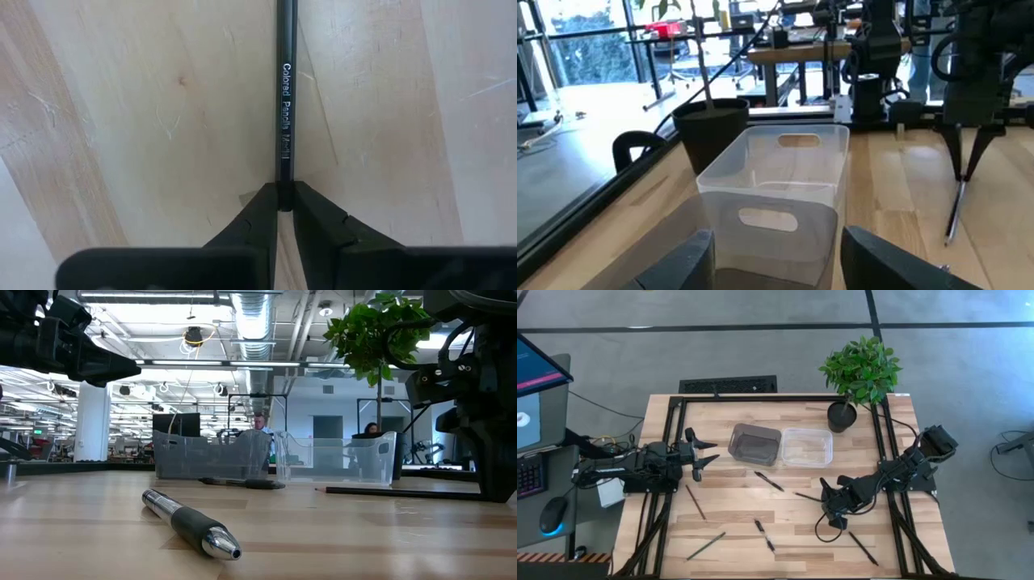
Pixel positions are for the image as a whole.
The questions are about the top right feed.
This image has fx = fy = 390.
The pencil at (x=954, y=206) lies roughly 415 mm from the fingertips.
